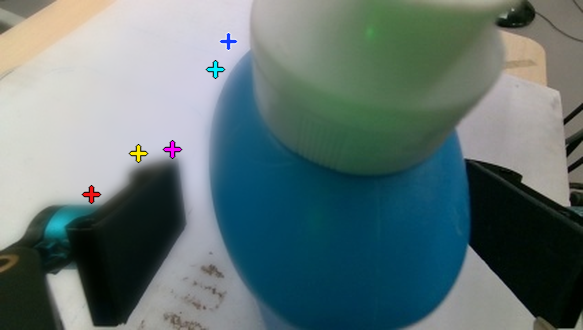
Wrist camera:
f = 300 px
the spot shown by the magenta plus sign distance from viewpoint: 24.8 centimetres
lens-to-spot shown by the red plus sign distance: 22.2 centimetres
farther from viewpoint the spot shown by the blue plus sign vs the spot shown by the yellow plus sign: The spot shown by the blue plus sign
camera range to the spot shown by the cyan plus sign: 30.0 centimetres
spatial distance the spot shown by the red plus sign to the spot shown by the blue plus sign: 20.3 centimetres
